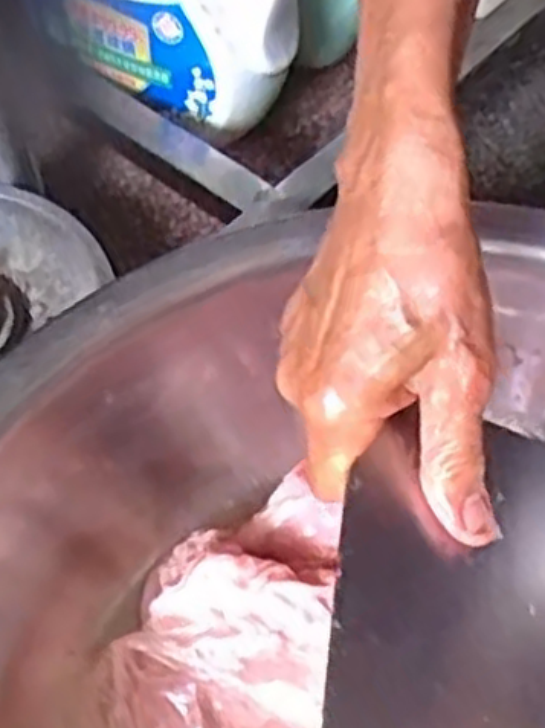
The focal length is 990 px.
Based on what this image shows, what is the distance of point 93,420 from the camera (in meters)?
0.423

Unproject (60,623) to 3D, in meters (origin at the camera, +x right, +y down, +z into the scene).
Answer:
(-0.093, 0.114, 0.438)

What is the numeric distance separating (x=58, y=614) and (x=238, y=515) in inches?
3.75

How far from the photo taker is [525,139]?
2.079 feet

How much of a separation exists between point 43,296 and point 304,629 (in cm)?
25.2

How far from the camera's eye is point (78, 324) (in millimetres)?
402

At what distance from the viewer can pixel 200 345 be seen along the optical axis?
0.440 meters

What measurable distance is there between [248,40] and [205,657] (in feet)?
1.062

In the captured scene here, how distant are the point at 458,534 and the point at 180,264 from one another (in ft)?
0.544

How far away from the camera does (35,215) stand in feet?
1.817

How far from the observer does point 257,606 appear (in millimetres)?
417

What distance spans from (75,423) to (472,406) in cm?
17.1

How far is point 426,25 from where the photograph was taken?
339 millimetres

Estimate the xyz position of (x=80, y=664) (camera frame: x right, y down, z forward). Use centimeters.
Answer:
(-8.4, 13.1, 43.5)

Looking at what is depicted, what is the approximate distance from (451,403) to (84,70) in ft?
1.200

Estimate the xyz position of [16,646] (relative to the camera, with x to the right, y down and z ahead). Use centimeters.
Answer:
(-11.0, 12.1, 42.7)

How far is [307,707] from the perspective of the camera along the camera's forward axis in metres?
0.394

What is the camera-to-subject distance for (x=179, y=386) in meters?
0.442
